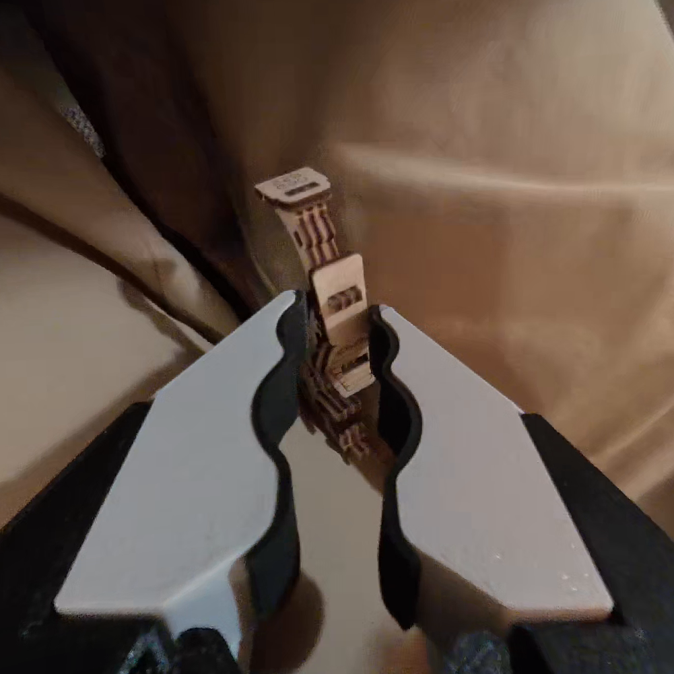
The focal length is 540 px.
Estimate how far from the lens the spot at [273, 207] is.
13.7 centimetres
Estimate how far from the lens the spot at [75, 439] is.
12.8 centimetres
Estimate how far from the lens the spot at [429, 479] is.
8.0 centimetres
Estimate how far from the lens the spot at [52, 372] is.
12.8 centimetres
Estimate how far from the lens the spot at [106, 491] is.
7.8 centimetres
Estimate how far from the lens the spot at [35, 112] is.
14.5 centimetres
